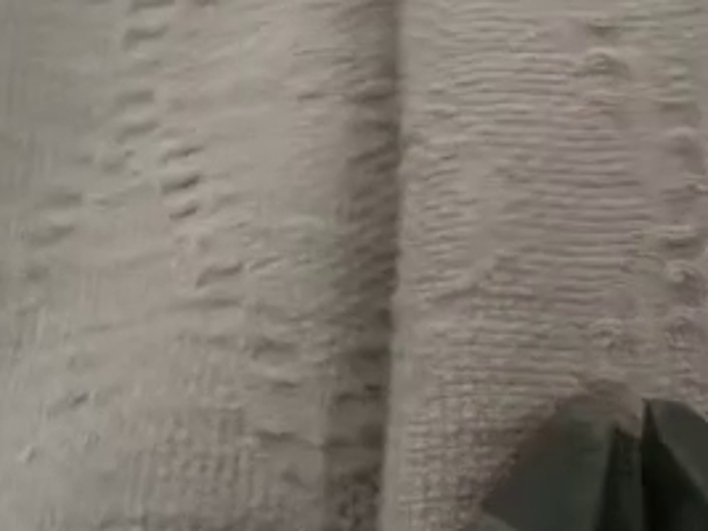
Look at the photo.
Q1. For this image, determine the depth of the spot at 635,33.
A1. Maybe 118 mm.

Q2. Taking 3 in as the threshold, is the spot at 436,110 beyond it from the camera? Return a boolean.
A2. True

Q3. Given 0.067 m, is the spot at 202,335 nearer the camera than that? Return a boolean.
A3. False

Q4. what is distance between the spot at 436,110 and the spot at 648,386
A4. They're about 47 mm apart.

